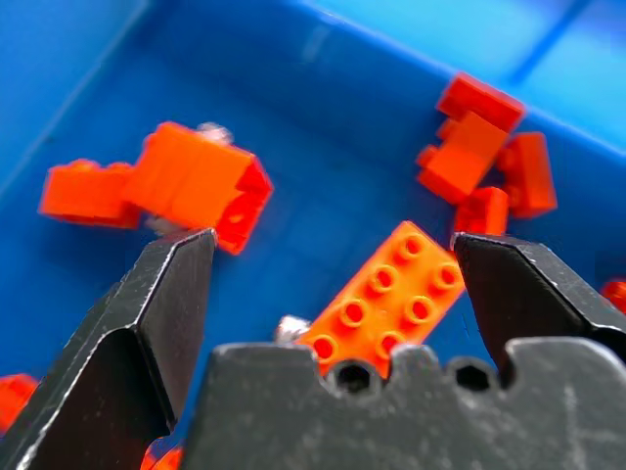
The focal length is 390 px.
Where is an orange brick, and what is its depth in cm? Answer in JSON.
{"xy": [524, 161], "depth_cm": 14.9}
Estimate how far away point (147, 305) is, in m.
0.06
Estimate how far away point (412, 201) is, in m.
0.16
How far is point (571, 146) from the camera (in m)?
0.16
